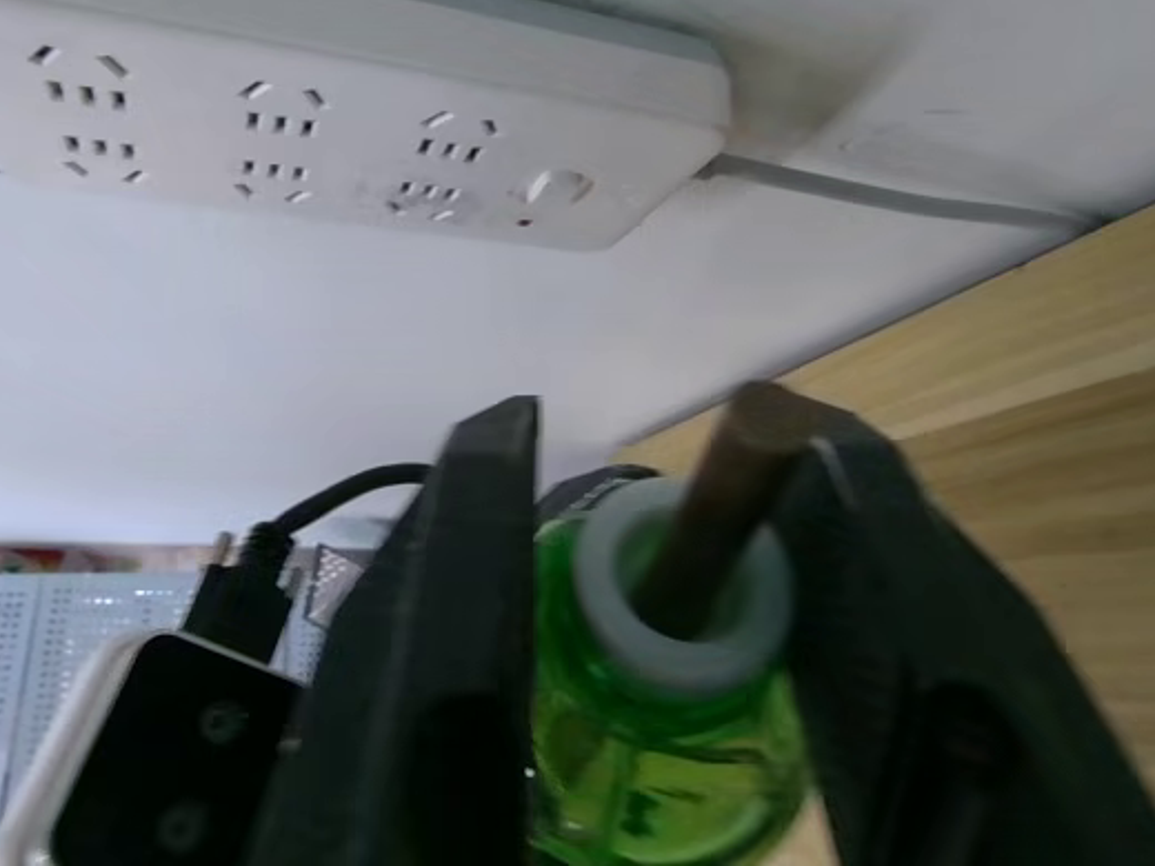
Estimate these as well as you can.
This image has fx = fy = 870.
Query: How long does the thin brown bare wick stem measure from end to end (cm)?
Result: Best guess, 2.5 centimetres.
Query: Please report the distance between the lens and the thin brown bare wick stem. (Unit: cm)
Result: That's 7.4 centimetres.
